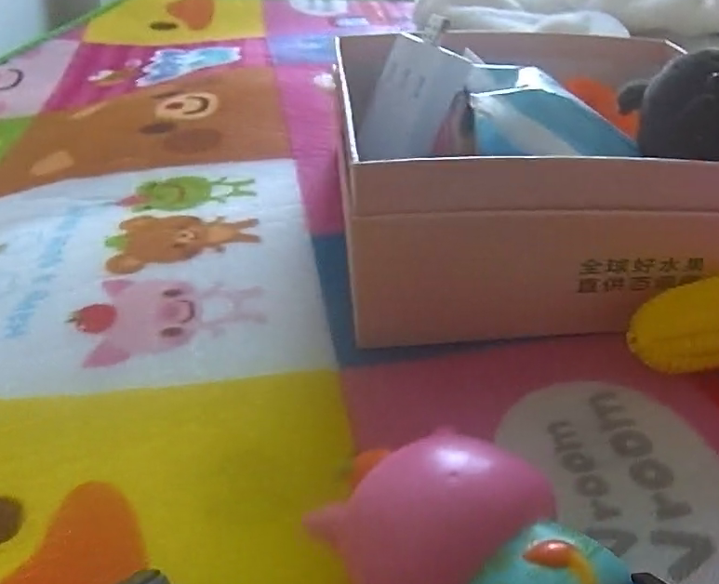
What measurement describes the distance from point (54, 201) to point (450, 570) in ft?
1.026

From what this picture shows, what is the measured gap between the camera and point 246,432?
200 millimetres

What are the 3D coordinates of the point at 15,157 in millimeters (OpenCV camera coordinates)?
(-231, -98, 424)

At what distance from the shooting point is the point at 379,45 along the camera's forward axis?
0.358 meters

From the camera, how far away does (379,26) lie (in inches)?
28.91

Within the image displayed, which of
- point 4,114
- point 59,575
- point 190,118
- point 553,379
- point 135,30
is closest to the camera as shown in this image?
point 59,575

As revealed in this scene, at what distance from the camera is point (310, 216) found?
0.322 m

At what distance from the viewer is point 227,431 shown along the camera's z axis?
7.87 inches

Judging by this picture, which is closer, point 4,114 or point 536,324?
point 536,324

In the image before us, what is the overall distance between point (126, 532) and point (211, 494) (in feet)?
0.084

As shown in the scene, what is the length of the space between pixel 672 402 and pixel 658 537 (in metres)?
0.058

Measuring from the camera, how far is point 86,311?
0.254 metres

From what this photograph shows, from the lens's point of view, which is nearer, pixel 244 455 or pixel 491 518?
pixel 491 518

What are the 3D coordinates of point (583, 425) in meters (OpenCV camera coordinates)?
(0.067, 0.039, 0.197)

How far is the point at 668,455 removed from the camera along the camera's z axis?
0.183 m

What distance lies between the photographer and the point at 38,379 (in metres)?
0.221

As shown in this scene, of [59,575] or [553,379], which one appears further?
[553,379]

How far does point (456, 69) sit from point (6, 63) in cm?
52.5

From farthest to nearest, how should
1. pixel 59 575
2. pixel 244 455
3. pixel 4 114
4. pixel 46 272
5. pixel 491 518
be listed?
pixel 4 114, pixel 46 272, pixel 244 455, pixel 59 575, pixel 491 518

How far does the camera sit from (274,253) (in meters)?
0.293

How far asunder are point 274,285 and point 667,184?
149 millimetres

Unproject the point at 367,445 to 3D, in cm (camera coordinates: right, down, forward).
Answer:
(0.2, 4.3, 19.4)

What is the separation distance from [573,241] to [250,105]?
0.989 ft
